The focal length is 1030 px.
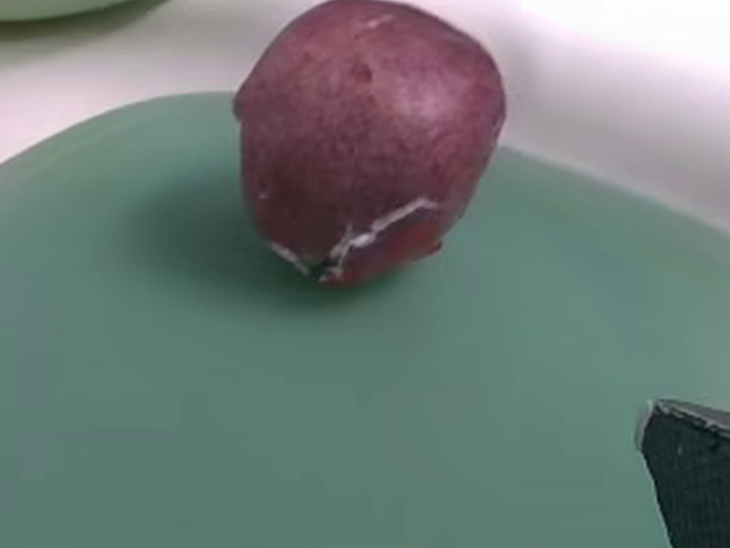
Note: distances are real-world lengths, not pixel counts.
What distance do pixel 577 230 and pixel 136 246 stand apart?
110mm

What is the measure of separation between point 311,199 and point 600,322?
72 millimetres

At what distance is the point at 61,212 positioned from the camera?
26.0 centimetres

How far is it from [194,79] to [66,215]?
8.5 centimetres

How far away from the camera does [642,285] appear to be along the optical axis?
25.6cm

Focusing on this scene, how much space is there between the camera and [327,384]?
21.7cm

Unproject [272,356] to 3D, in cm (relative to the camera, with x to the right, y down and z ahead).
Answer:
(-2.0, 1.8, 22.2)

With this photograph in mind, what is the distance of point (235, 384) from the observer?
0.704 feet

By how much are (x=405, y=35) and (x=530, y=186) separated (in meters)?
0.07

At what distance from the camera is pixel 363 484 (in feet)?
0.65

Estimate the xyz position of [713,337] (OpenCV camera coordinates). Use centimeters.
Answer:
(7.6, 1.5, 24.3)

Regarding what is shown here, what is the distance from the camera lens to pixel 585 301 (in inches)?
9.76

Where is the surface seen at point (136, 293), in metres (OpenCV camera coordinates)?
(-0.053, 0.005, 0.236)

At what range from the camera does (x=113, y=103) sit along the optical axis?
31.1cm

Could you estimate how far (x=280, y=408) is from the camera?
0.21 m

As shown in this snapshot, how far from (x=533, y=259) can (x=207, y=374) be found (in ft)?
0.29

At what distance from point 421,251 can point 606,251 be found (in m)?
0.05

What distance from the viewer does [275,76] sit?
0.23m
